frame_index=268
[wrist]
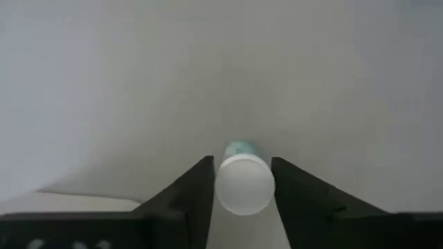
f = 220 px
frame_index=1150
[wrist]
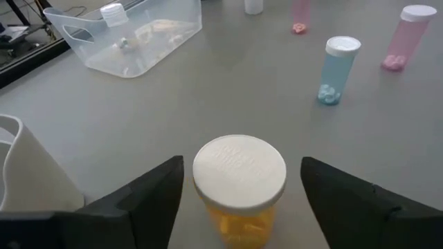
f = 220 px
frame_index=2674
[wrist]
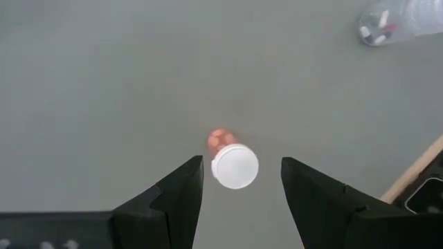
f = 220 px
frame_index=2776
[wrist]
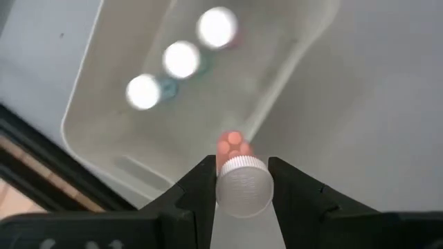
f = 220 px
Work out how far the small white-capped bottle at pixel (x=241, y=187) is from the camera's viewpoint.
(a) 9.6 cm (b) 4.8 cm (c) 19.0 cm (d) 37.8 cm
a
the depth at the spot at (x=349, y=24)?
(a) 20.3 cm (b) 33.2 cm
a
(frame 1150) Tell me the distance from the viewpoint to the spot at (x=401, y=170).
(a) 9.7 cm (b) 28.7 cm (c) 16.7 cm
c
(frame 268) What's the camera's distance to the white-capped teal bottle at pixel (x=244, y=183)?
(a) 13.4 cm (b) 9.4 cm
b
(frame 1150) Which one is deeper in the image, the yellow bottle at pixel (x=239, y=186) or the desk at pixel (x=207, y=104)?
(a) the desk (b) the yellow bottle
a
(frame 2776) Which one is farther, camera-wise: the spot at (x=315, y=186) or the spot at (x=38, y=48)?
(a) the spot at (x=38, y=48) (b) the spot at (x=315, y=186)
a
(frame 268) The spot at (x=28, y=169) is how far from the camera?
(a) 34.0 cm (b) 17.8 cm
b
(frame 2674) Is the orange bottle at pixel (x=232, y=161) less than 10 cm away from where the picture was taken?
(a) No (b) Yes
a
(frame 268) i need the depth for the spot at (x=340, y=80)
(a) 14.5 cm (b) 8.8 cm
a
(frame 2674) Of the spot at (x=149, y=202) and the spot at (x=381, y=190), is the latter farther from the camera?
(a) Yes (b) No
a
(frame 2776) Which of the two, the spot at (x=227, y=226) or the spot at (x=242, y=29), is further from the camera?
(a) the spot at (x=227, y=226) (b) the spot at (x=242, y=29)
a
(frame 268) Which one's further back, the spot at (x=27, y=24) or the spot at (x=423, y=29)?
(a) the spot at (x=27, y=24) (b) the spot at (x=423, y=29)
a
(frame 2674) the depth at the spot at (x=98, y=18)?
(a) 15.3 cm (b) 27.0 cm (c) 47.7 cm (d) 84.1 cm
a
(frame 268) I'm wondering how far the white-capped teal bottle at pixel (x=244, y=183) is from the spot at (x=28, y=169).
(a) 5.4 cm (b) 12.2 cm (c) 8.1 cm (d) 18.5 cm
d
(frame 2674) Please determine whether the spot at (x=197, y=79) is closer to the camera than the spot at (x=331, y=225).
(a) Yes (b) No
b
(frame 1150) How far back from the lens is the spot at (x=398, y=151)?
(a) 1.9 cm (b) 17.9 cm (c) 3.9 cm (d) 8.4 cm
b
